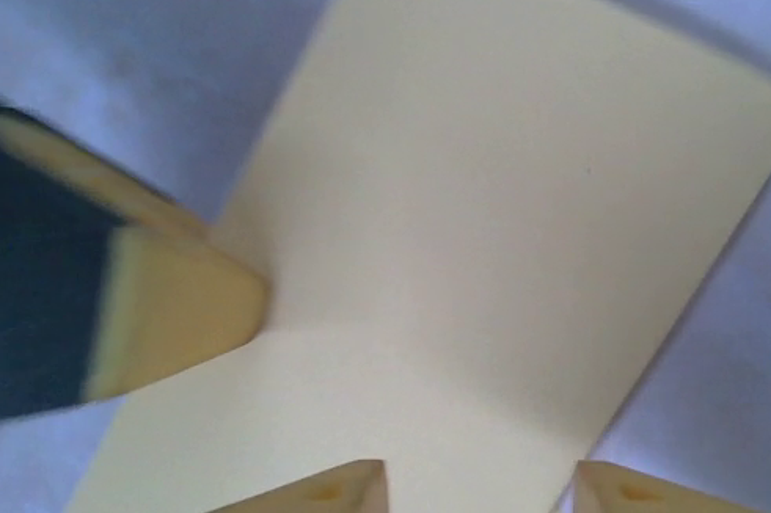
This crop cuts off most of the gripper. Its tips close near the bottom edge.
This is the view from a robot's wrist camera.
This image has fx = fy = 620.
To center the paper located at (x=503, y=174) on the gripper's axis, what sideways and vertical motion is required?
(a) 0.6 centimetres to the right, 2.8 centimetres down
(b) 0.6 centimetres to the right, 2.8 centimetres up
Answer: b
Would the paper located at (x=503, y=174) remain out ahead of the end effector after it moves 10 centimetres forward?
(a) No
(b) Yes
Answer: a
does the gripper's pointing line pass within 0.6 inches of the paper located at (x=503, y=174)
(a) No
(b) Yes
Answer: a
